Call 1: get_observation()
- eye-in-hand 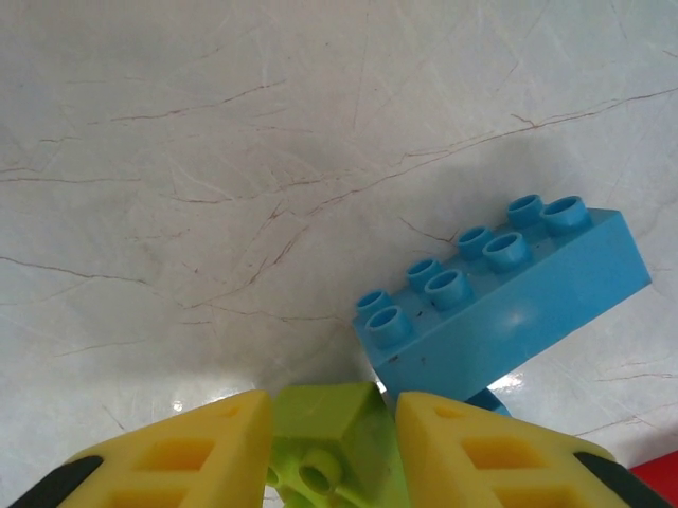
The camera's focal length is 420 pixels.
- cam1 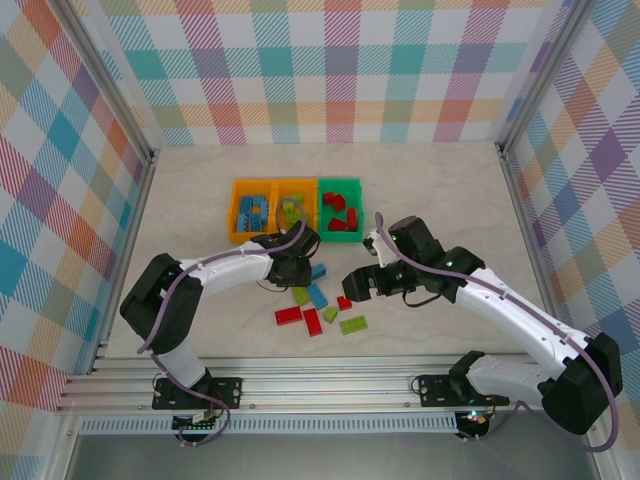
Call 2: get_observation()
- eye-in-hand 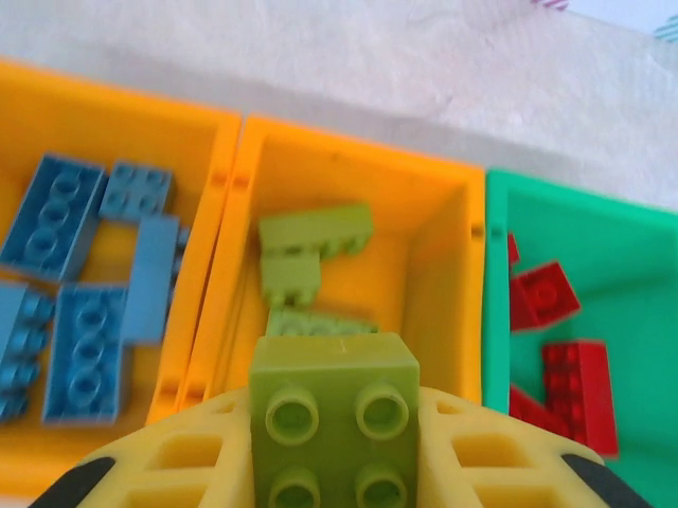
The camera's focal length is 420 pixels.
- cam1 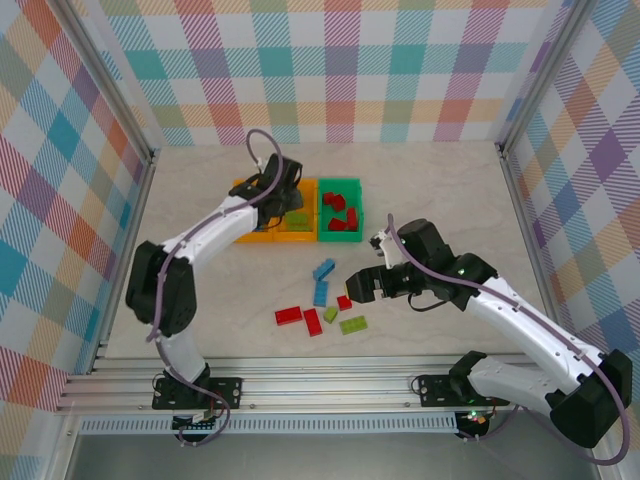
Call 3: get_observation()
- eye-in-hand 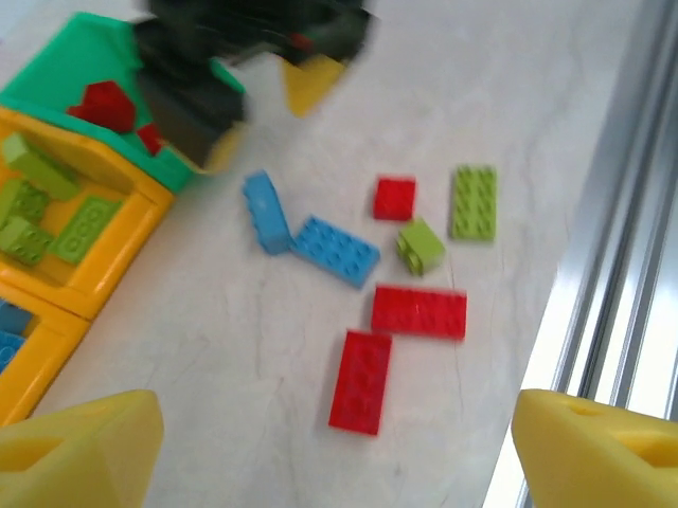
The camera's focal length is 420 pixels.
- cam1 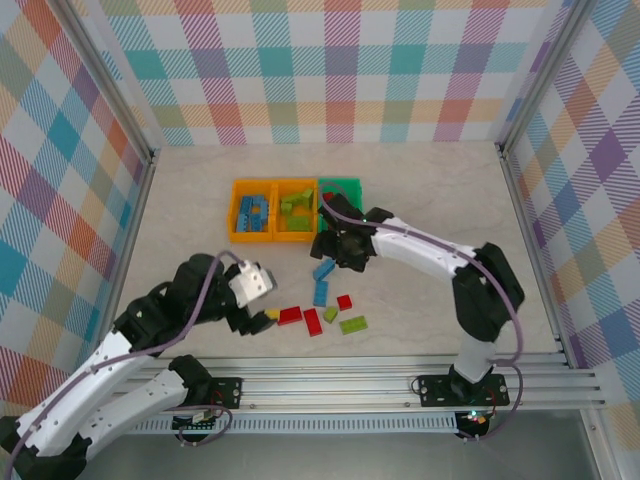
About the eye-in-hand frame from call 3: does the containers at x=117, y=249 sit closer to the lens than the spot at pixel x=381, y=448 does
No.

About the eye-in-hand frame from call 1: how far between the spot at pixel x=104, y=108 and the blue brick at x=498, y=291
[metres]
Around 0.103 meters.

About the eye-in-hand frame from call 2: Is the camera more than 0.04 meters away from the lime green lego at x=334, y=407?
Yes.

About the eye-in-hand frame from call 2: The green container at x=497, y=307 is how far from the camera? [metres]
Around 0.188 meters.

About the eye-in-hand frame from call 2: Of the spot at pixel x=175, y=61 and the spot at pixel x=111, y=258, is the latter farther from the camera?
No.

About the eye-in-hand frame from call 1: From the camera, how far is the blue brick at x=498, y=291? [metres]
Around 0.089 meters.

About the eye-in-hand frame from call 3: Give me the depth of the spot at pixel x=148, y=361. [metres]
Around 0.325 meters.

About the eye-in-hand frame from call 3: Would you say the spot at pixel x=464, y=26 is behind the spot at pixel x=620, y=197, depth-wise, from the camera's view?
Yes.

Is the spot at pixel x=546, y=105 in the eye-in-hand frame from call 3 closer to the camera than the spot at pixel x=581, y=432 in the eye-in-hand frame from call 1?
No.

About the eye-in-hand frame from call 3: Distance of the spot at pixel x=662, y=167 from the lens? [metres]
Around 0.320 meters.

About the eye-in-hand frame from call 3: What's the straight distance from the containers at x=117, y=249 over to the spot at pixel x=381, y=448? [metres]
Around 0.249 meters.

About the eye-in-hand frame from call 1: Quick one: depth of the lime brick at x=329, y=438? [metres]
Around 0.087 meters.

